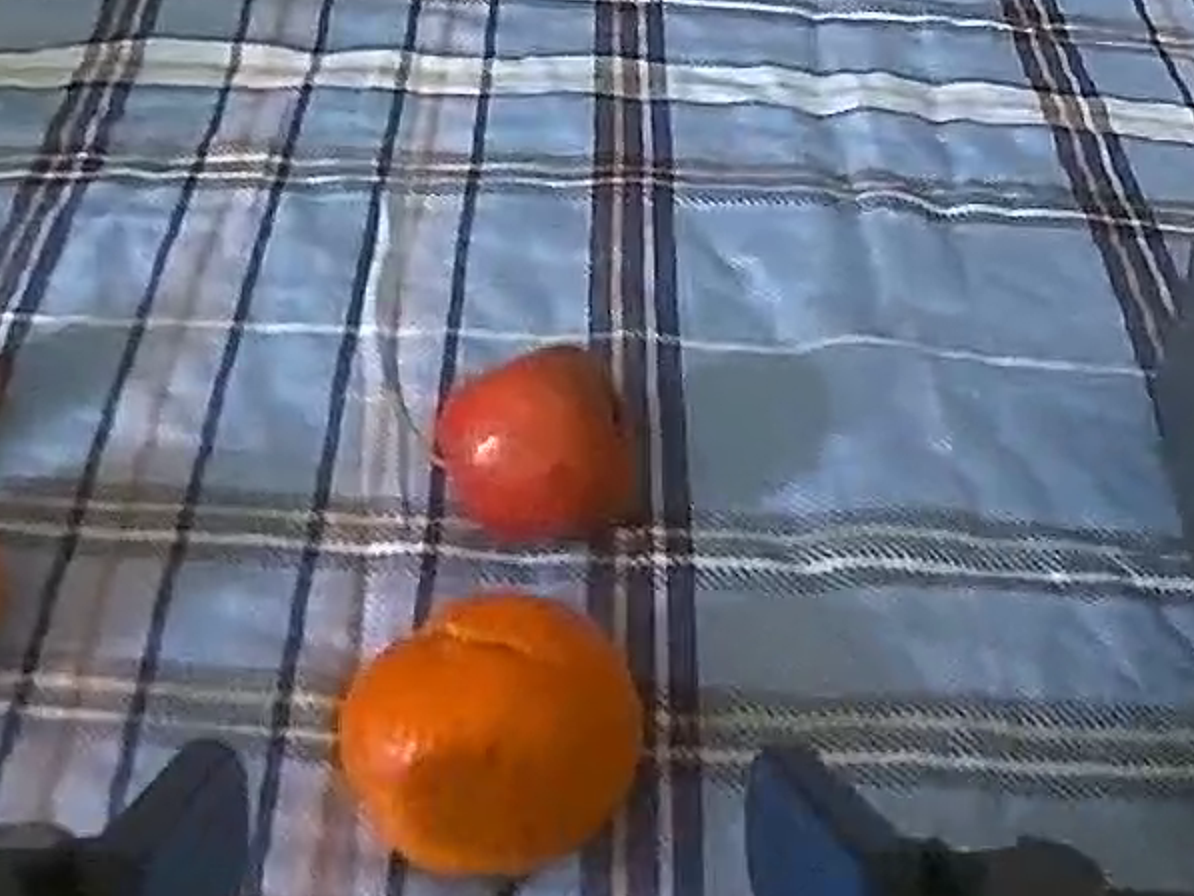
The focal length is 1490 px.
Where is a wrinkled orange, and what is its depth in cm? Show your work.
Location: (495, 729)
Endpoints: (356, 807), (628, 671)
Apparent size = √((628 - 356)² + (807 - 671)²) = 304 px
Real size ≈ 3.9 cm
Depth = focal length × real size / apparent size = 1490 × 3.9 / 304 = 19.1 cm
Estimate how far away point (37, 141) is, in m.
0.330
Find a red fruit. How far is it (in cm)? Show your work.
Location: (539, 445)
Endpoints: (445, 483), (631, 421)
Apparent size = √((631 - 445)² + (483 - 421)²) = 196 px
Real size ≈ 3.0 cm
Depth = focal length × real size / apparent size = 1490 × 3.0 / 196 = 22.8 cm
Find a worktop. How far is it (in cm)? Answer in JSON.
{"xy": [395, 125], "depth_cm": 32.9}
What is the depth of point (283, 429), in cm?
26.1
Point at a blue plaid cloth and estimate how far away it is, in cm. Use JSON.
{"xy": [675, 25], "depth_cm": 35.7}
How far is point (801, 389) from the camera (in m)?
0.263
